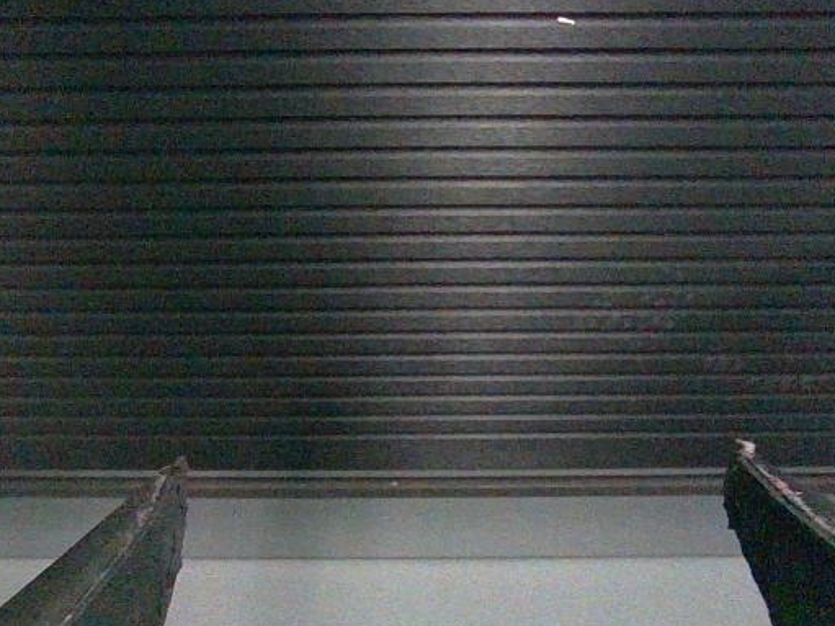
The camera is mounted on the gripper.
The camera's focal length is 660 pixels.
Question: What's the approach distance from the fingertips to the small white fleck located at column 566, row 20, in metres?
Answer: 0.415 m

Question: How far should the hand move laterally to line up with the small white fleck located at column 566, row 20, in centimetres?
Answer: Right: 10.4 cm

